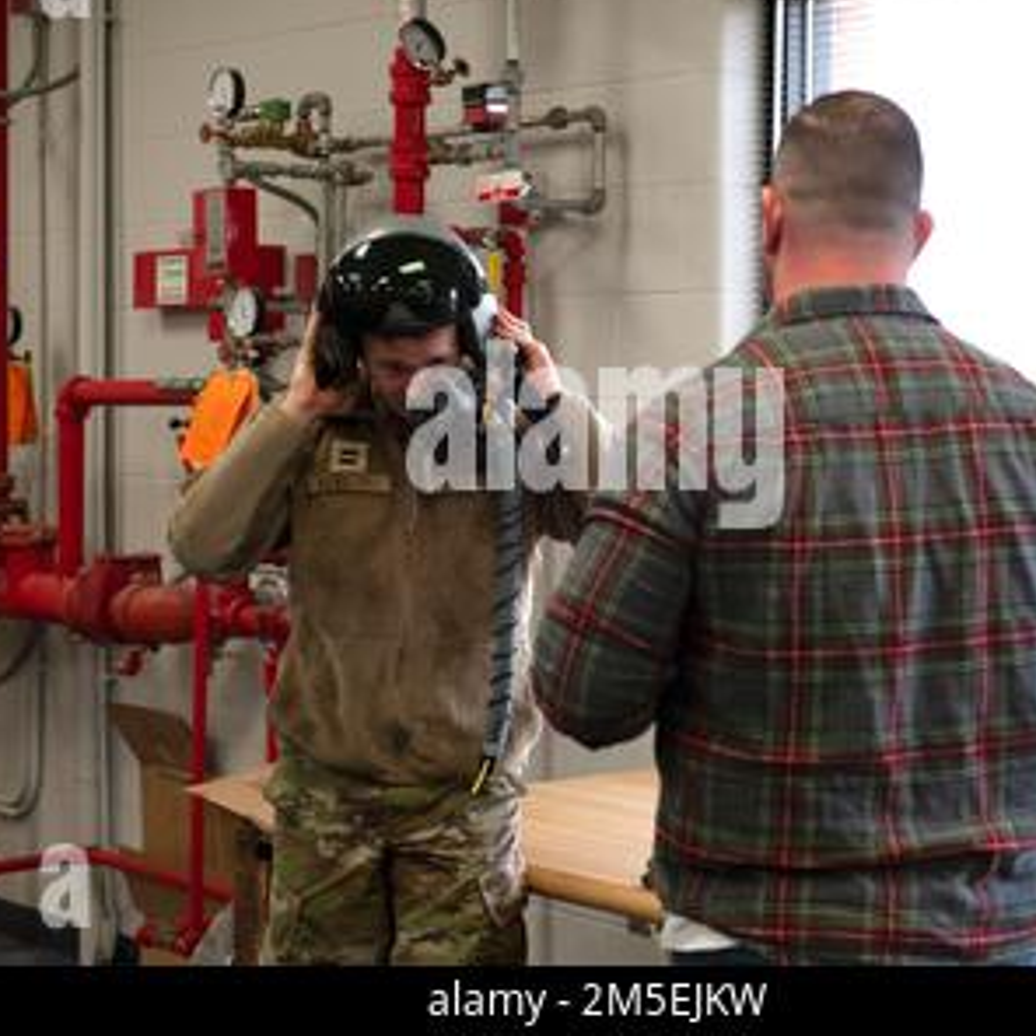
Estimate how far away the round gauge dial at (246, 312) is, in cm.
403.9
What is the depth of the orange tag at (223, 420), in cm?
329.9
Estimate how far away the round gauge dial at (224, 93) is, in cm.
402.0
